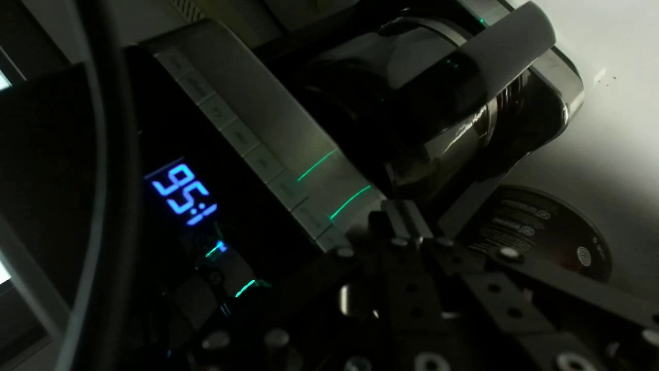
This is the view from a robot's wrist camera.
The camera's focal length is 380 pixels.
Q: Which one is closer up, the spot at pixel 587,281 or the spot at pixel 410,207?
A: The spot at pixel 587,281
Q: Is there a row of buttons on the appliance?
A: Yes, along its silver panel.
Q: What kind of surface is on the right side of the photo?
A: It is a plain, pale surface, partly in shadow.
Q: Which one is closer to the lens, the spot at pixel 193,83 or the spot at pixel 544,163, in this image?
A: The spot at pixel 193,83
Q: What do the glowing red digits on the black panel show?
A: The glowing digits are blue, not red.
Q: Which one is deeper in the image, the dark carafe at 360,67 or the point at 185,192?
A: The dark carafe
